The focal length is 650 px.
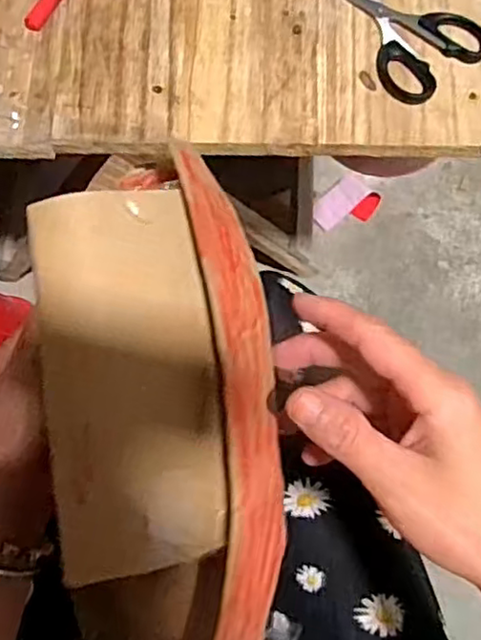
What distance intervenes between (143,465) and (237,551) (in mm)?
53

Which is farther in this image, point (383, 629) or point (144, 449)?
point (383, 629)

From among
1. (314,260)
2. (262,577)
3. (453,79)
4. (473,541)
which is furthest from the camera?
(314,260)

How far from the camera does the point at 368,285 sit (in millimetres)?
998

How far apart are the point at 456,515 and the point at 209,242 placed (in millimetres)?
154

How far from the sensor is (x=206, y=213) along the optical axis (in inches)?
12.21

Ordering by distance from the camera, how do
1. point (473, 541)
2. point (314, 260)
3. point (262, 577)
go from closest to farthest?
point (473, 541), point (262, 577), point (314, 260)

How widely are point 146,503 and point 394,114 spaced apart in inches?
12.33

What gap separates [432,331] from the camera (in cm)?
97.6

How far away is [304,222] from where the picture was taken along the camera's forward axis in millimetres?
918

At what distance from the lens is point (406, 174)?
3.431 ft

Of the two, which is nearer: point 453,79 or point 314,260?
point 453,79

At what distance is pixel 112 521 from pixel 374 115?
319 mm

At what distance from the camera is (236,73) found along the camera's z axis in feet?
1.49

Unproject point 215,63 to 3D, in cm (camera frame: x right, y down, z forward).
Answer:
(-1.9, -18.8, 45.8)

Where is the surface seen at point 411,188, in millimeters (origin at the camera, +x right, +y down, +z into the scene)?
(272, -215, 1041)

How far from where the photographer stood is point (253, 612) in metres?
0.29

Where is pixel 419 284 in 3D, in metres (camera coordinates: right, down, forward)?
(0.270, -0.058, 1.002)

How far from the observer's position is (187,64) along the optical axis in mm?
457

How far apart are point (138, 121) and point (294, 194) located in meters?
0.51

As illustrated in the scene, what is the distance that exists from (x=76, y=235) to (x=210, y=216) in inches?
2.54

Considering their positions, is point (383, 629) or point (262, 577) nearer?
point (262, 577)

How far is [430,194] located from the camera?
1042 mm
